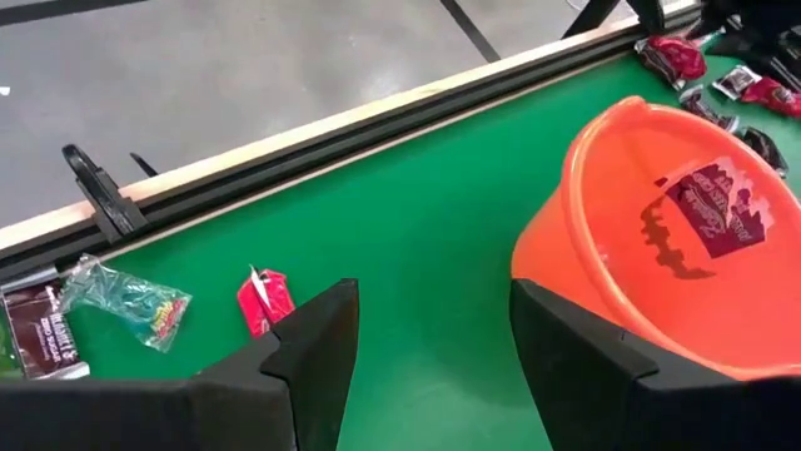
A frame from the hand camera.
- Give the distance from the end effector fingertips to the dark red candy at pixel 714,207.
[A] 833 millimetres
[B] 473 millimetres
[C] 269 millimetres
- [C]
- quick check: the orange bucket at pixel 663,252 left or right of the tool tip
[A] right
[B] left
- [A]
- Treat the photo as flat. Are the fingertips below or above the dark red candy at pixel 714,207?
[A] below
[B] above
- [A]
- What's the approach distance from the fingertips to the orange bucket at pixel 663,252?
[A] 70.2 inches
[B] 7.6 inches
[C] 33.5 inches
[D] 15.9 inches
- [B]
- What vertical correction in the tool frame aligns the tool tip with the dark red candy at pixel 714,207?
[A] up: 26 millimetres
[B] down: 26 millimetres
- [B]
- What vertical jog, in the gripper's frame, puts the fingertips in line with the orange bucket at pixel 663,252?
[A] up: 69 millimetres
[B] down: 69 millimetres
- [B]
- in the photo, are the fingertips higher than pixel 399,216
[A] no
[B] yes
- [A]
